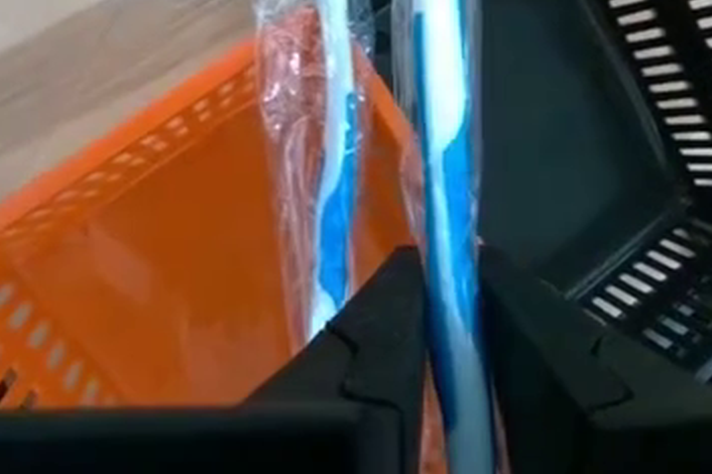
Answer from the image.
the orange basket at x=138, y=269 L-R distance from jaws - 3 inches to the left.
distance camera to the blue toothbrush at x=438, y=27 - 3 inches.
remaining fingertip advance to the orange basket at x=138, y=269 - 3 inches.
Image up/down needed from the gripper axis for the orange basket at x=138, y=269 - Down.
